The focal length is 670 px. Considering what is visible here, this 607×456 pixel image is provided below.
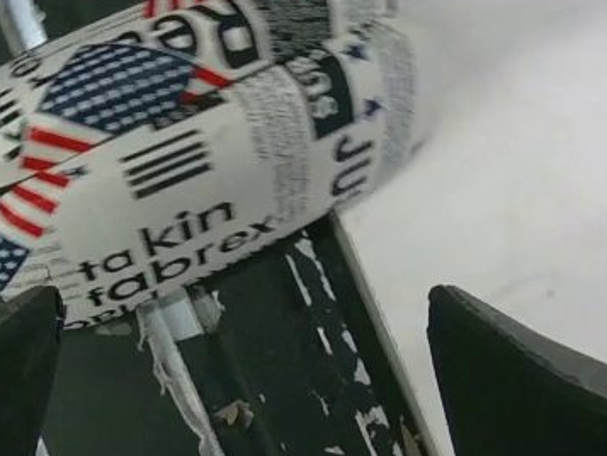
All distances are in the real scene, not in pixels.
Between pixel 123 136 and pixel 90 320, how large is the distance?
6.2 cm

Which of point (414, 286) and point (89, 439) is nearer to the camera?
point (89, 439)

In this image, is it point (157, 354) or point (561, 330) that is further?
point (561, 330)

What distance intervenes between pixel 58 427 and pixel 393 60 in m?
0.16

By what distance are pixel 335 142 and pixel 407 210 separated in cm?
6.0

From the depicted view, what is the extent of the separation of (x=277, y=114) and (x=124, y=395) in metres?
0.11

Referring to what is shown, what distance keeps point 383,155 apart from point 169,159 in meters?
0.08

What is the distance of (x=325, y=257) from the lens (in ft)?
0.80

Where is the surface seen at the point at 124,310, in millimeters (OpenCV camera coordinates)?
(-58, 27, 210)

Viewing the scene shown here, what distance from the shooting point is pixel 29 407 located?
4.93 inches

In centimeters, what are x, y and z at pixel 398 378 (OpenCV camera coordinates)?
(3.4, 5.5, 24.5)

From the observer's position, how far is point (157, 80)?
181 millimetres

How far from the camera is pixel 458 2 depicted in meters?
0.26

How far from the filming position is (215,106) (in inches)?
7.35

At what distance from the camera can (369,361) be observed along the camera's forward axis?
0.799ft

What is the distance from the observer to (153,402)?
223mm

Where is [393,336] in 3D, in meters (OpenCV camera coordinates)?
(0.033, 0.039, 0.247)

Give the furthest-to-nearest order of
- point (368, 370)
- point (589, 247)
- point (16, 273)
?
point (589, 247)
point (368, 370)
point (16, 273)

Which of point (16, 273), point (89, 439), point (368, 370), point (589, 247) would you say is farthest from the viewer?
point (589, 247)

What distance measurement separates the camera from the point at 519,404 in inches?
4.09

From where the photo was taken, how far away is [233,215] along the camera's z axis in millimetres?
200

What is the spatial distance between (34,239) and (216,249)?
0.06 meters
